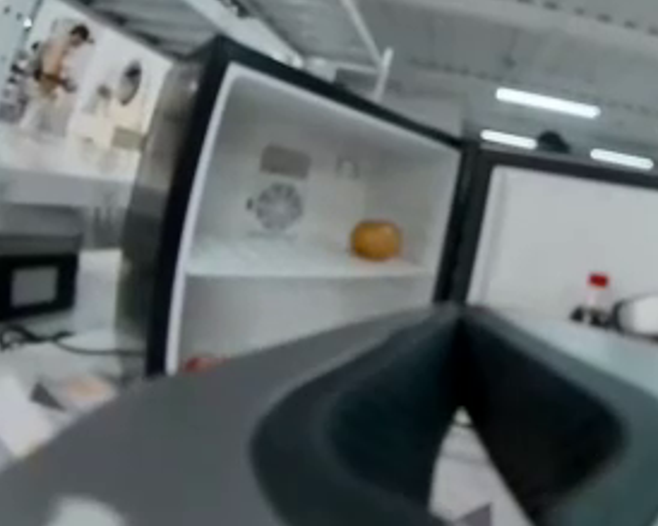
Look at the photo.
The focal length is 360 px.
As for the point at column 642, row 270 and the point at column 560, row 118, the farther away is the point at column 560, row 118.
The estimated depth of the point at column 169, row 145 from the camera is 374mm.
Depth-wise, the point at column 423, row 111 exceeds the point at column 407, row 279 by 3916mm.
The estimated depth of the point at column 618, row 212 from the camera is 401mm.
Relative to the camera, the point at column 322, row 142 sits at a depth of 630mm.
